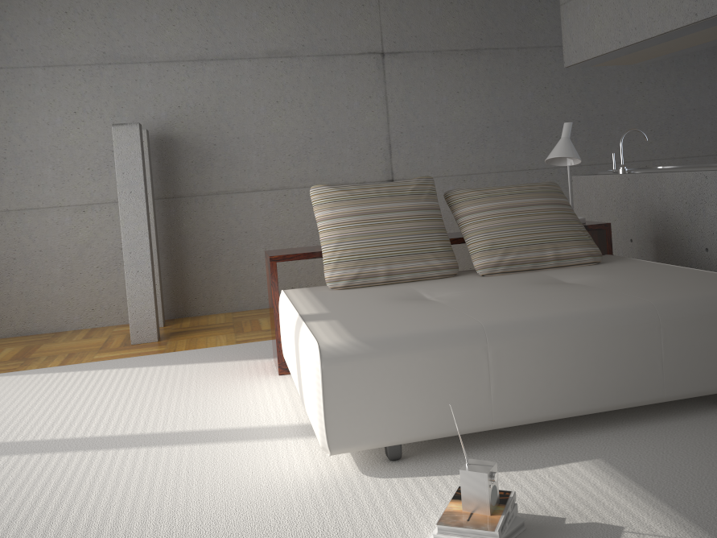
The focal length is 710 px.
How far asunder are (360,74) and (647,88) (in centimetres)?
306

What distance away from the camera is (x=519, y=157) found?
23.0 feet

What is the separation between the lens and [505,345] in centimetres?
287

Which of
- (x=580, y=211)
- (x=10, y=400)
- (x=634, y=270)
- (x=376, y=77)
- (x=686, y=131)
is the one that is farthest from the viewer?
(x=686, y=131)

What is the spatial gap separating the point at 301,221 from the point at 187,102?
1.49 metres

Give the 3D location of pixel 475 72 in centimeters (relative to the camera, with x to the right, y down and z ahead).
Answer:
(116, -192, 684)

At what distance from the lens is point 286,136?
654cm

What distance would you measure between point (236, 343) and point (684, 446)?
3291mm

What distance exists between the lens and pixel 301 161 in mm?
6598

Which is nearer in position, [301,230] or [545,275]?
[545,275]

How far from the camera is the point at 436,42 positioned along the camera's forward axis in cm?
672

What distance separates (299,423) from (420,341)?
946mm

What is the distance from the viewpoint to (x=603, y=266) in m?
4.10

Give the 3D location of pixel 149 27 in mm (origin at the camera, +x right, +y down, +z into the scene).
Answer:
(-1866, -2143, 6200)

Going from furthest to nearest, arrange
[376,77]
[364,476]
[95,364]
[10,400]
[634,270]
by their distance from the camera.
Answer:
[376,77] > [95,364] > [10,400] > [634,270] > [364,476]

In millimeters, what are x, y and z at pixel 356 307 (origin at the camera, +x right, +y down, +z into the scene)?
(-7, 181, 3460)

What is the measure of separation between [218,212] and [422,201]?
2.79m

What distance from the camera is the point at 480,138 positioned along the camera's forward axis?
6.92m

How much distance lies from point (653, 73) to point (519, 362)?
5511 mm

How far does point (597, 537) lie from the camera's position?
2.23 m

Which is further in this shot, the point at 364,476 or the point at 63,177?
the point at 63,177

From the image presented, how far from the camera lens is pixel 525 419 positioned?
115 inches

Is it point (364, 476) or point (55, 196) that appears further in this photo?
point (55, 196)
